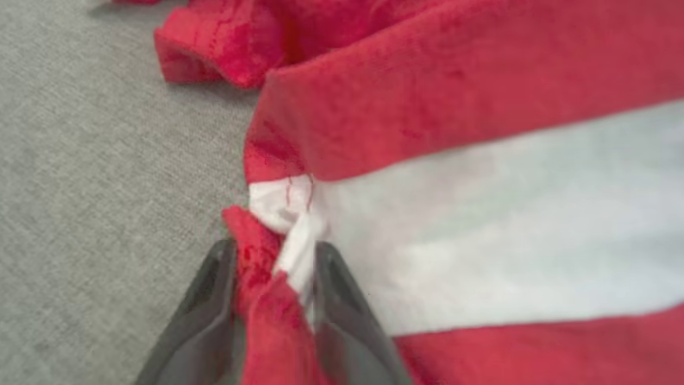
Question: camera to the spot at pixel (139,78) distance pls
No need to be exact.
Answer: 5 inches

Question: farther from camera: the spot at pixel (348,334) than the spot at pixel (172,135)? (Y/N)
Answer: N

Question: Depth to the spot at pixel (280,266), please. No need to be exact.
Answer: 4 inches

Question: Tell me the distance from the viewpoint to the spot at pixel (25,343). No need to be exact.
Answer: 3 inches

Question: Please tell me the depth of the spot at pixel (47,334) as seen from the camera. No need to be exact.
Answer: 3 inches

Question: Need depth of the spot at pixel (81,373) from the camera. No need to be exact.
Answer: 3 inches

